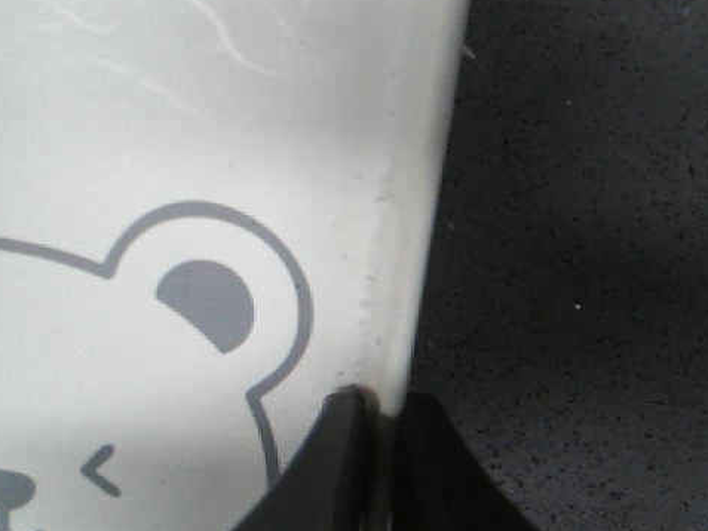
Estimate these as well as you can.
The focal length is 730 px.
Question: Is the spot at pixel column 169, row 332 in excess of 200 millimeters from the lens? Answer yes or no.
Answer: no

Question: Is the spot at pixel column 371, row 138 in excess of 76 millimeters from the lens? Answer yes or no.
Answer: yes

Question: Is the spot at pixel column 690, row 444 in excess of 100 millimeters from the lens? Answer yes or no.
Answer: yes

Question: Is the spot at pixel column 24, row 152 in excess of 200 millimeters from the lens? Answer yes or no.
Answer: no

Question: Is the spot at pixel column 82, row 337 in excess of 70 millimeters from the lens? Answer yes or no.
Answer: yes

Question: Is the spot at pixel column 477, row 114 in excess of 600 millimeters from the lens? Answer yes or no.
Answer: no

